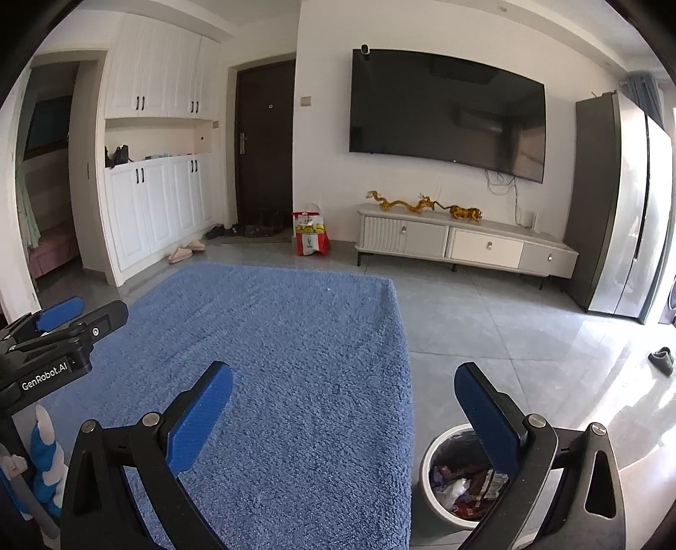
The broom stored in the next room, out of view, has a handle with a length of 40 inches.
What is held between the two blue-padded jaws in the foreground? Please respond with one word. Nothing
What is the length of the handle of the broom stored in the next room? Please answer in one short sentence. The broom handle is 40 inches long.
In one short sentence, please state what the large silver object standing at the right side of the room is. The large silver object on the right is a refrigerator.
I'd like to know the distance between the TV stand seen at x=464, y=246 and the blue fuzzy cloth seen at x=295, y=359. ~1633 mm
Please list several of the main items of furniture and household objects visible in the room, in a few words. Television, rug, cabinets, refrigerator, low stand, bin
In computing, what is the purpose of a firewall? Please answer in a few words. Filtering network traffic for security
